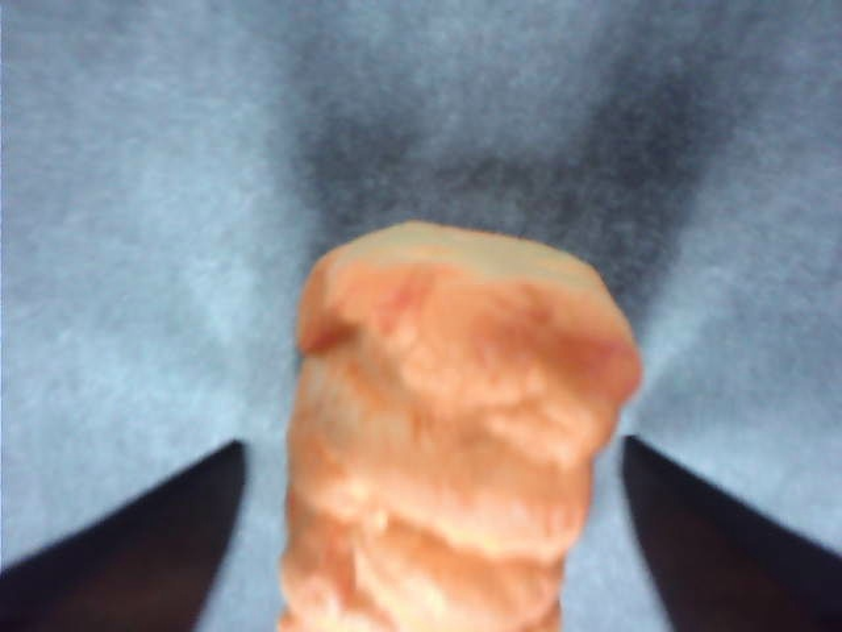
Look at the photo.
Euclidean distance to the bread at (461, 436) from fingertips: 0.039 metres
